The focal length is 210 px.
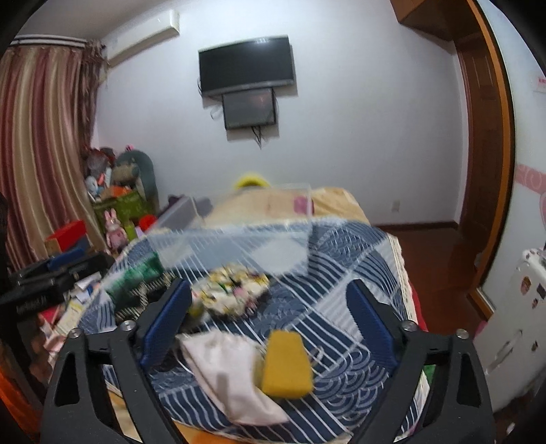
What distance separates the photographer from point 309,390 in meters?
0.13

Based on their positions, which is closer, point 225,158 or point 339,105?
point 339,105

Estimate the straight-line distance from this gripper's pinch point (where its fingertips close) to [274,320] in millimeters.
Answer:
131

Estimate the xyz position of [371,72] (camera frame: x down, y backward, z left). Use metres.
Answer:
(-1.250, -1.201, -0.842)

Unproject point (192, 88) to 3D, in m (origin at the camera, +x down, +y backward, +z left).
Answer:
(-1.151, -1.399, 0.616)

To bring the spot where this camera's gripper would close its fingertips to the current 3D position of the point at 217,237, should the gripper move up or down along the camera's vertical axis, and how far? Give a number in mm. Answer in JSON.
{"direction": "up", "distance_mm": 24}

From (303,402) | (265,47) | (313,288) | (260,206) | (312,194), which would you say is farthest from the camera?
(265,47)

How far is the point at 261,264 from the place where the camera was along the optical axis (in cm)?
28.7

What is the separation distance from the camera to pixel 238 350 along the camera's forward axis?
0.546 ft

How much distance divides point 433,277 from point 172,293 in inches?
65.63

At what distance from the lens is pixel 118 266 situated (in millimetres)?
366

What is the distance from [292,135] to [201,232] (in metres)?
1.46

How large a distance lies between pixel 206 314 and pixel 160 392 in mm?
123

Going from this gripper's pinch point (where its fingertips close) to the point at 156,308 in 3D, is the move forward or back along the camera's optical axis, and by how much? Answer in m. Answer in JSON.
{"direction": "back", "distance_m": 0.047}

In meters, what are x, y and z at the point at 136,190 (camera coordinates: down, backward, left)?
(-0.319, -1.554, 1.122)

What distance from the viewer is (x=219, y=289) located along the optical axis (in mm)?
257

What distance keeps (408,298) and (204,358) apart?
28.6cm

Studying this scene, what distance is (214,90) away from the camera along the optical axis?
4.443ft

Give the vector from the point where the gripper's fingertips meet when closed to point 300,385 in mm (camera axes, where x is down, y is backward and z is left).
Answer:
(89, -2, -26)

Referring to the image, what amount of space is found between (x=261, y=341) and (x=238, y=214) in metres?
0.27

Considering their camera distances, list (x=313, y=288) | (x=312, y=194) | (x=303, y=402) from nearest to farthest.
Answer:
(x=303, y=402) → (x=313, y=288) → (x=312, y=194)

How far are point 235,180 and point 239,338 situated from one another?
1.63 metres

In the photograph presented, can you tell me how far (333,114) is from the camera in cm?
140.9

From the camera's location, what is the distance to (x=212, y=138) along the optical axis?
1577mm

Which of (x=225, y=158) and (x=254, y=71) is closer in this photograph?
(x=254, y=71)

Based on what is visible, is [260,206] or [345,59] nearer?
[260,206]

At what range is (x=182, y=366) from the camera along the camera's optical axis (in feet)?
0.61
